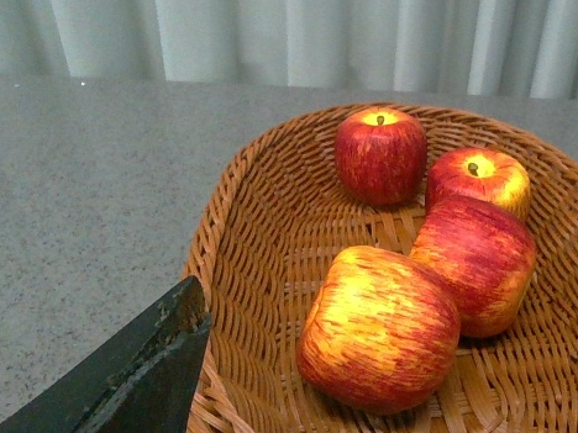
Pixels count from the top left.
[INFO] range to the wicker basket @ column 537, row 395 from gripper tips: 0.178 metres
